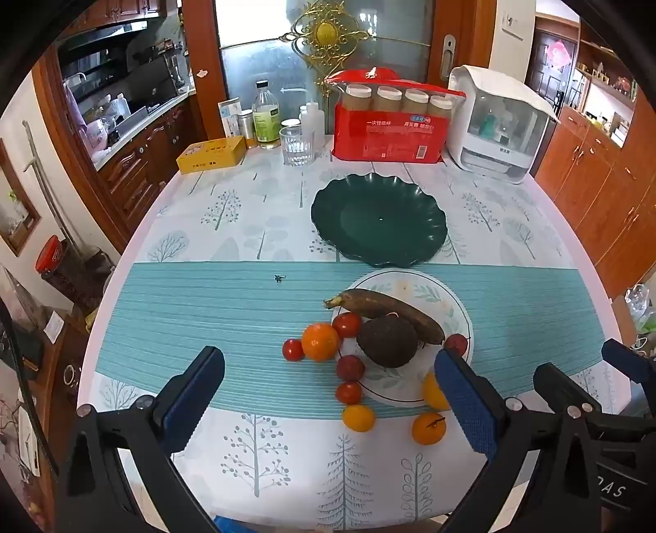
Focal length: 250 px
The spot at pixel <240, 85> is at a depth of 556mm.
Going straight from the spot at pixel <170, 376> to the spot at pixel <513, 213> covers 757mm.
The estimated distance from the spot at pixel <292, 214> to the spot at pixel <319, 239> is 82mm.
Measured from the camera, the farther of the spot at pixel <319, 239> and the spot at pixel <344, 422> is the spot at pixel <319, 239>.
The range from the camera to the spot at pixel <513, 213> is 476mm.
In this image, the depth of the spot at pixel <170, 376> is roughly 282mm.
